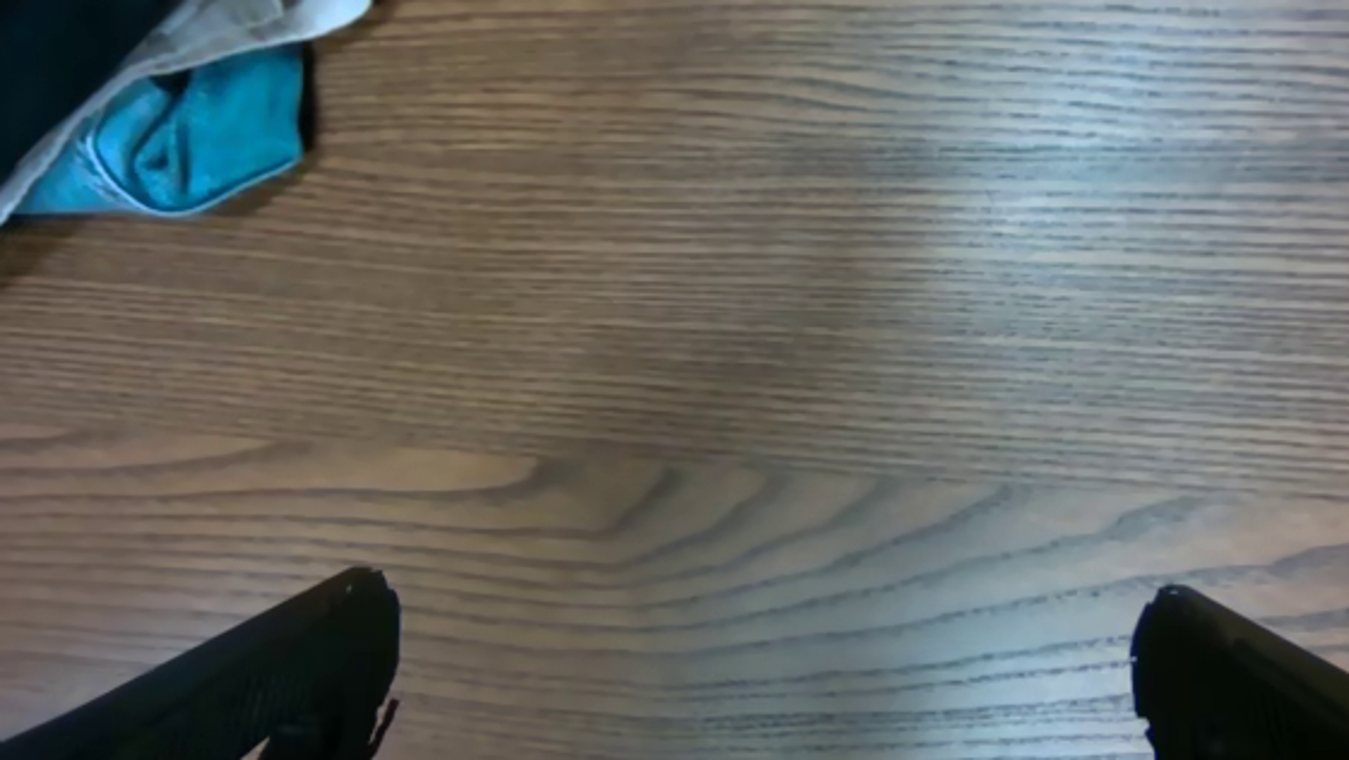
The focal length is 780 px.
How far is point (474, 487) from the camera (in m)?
0.24
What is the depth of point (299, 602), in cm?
8.0
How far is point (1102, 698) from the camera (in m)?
0.21
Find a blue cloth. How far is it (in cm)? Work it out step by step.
Pixel: (174, 133)
Opposite edges: (147, 78), (180, 213)
Span in pixels = √((180 − 147)² + (213 − 78)²) = 139 px
Real span ≈ 3.5 cm
Depth = focal length × real span / span in pixels = 780 × 3.5 / 139 = 19.6 cm
